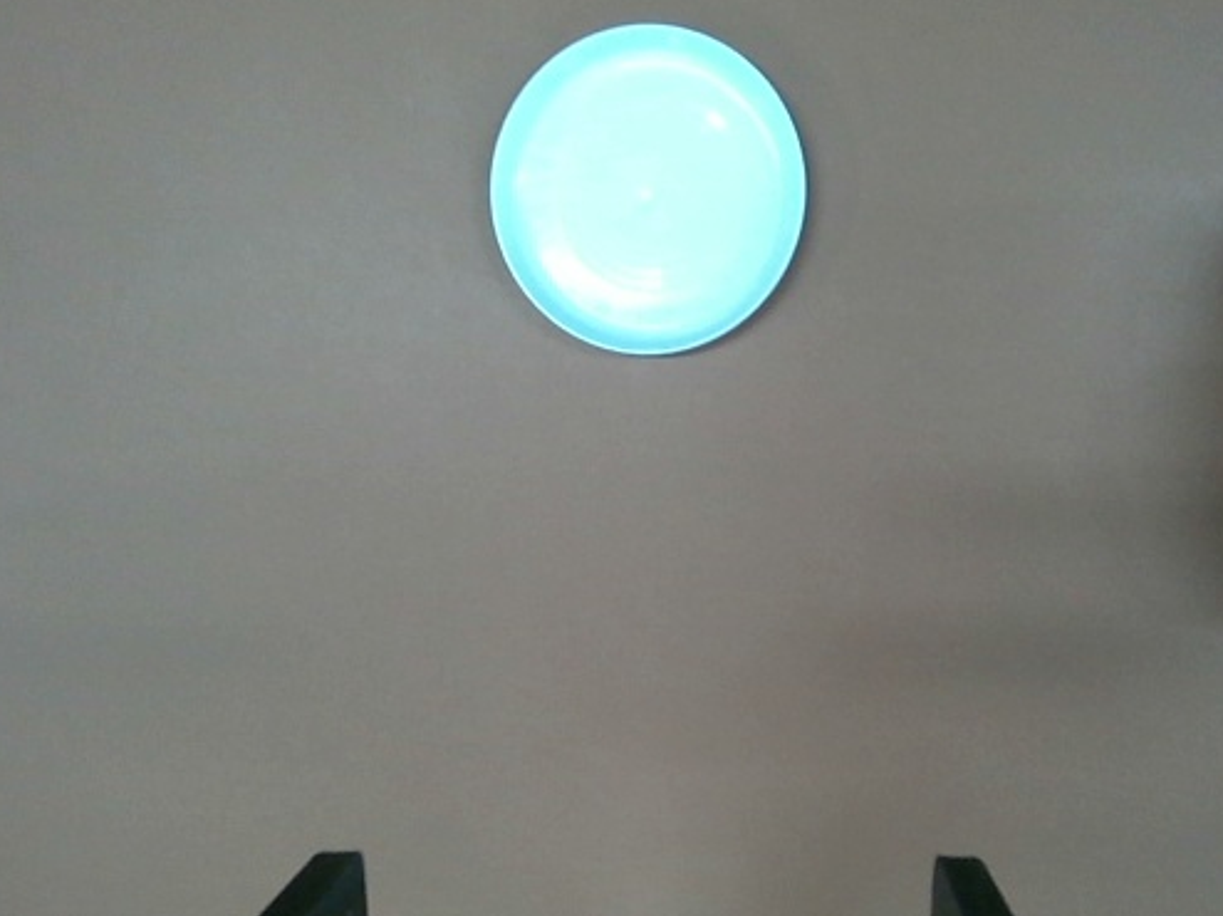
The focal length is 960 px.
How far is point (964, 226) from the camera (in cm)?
57.0
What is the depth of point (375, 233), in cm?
59.3
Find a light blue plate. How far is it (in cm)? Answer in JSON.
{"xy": [647, 164], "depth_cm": 56.8}
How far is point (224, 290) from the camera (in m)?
0.605
